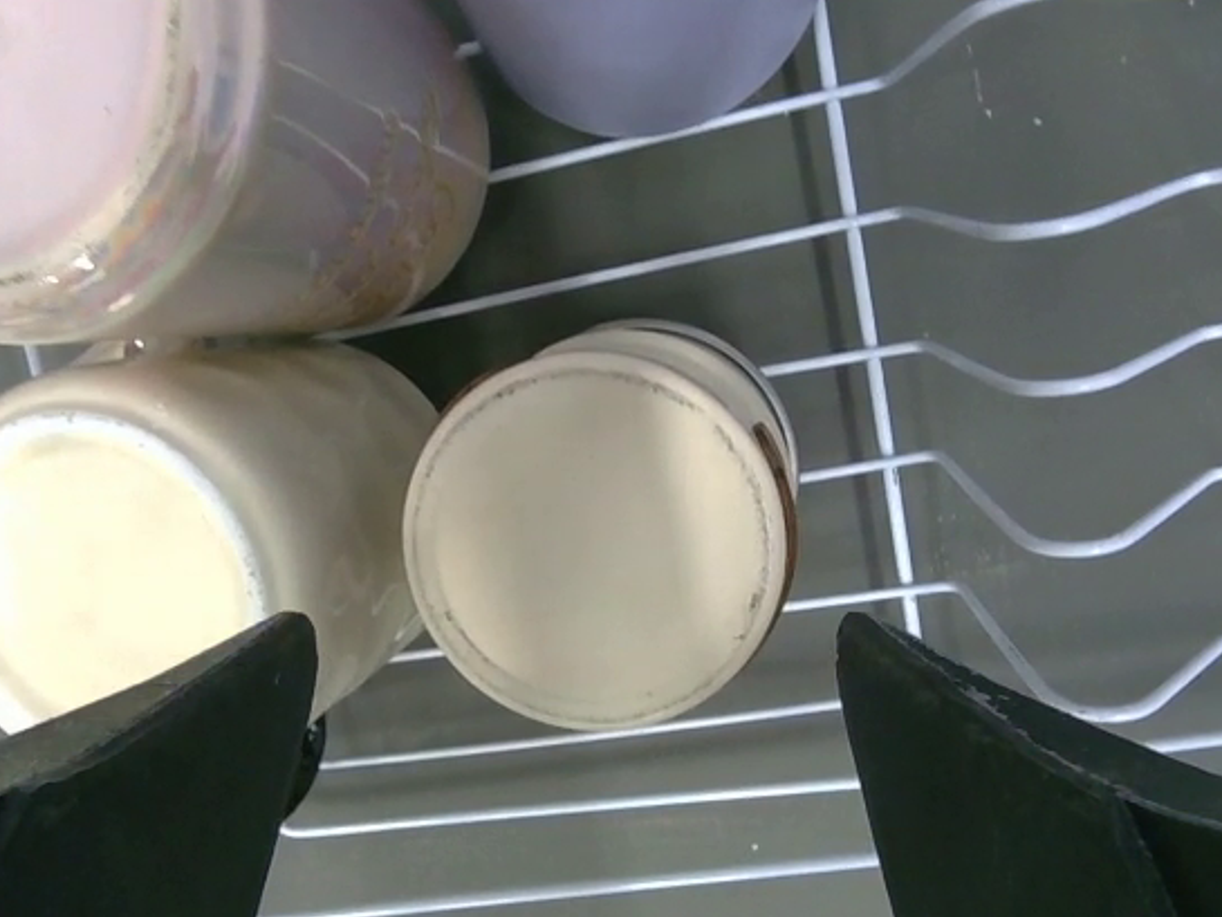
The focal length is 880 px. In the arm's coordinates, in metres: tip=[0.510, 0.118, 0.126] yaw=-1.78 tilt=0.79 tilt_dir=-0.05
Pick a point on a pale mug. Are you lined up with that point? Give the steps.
Pale mug: at (131, 510)
Where the gripper would land if lowered vertically: (574, 630)
Gap right in the picture ≈ -0.077 m
Gap up in the picture ≈ 0.019 m
Picture right, in the arm's axes = (cos(yaw), sin(yaw)) = (cos(-1.78), sin(-1.78)) = (-0.208, -0.978)
Picture up, in the arm's axes = (-sin(yaw), cos(yaw)) = (0.978, -0.208)
Move = gap right × picture right + gap up × picture up = -0.077 × (-0.208, -0.978) + 0.019 × (0.978, -0.208) = (0.035, 0.071) m
Target = tip + move = (0.510, 0.118) + (0.035, 0.071) = (0.545, 0.189) m
Length of the move = √(0.035² + 0.071²) = 0.079 m
Lined up (within 0.02 m)? 0.079 ≥ 0.02, so no
